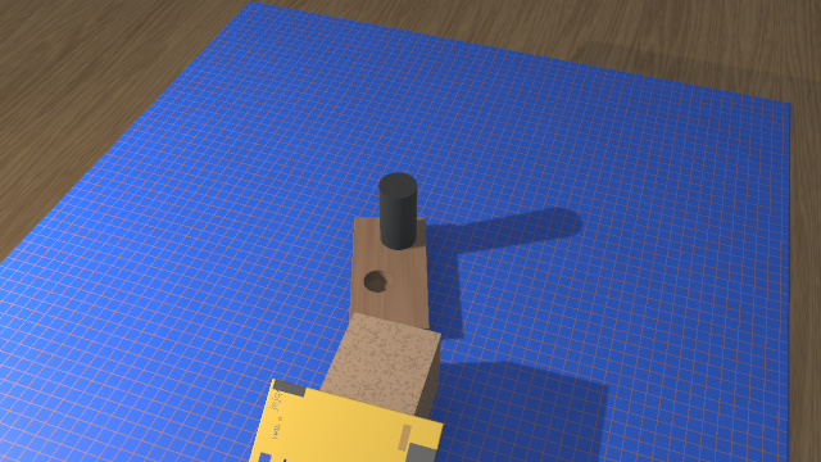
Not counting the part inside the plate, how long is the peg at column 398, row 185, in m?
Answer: ~0.054 metres
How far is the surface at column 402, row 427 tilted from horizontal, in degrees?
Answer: ~32 degrees
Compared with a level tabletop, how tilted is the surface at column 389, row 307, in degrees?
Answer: ~0 degrees
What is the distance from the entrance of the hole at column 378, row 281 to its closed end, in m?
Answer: ~0.010 metres
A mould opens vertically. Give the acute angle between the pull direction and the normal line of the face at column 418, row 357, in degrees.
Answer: ~0 degrees
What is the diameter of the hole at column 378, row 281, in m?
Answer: ~0.022 metres
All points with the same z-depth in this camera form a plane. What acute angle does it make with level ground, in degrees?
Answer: ~44 degrees
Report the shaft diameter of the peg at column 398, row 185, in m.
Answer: ~0.028 metres
